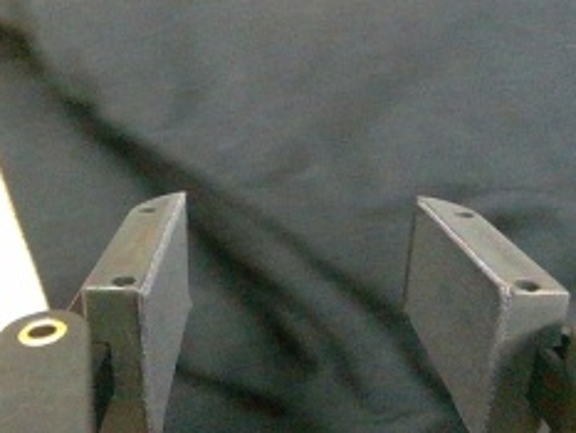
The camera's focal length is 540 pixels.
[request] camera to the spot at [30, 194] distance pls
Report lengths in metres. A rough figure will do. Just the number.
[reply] 0.15
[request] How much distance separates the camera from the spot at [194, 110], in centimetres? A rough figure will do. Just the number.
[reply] 18
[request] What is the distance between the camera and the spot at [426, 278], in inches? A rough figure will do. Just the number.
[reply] 4
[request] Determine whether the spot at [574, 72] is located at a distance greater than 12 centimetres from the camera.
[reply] Yes.
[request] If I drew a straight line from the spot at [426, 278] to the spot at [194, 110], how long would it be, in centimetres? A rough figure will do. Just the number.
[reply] 11
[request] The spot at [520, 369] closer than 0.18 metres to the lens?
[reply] Yes.
